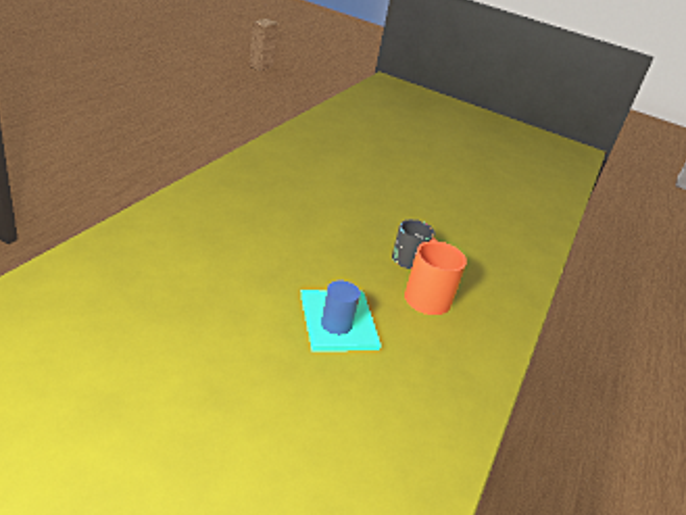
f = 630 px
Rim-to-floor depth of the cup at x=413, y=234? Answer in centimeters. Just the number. 5
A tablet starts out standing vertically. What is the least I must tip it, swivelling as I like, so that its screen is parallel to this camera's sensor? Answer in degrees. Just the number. 35
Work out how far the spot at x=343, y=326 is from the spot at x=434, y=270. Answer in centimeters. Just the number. 15
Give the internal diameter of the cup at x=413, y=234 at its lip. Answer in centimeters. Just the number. 5
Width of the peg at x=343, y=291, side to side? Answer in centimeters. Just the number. 4
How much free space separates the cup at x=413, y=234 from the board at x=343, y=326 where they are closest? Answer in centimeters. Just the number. 10
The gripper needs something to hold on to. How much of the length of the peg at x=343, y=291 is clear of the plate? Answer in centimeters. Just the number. 5
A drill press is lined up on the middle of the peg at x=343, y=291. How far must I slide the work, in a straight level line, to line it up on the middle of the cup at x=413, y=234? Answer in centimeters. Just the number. 21
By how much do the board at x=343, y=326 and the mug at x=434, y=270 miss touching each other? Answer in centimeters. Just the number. 6
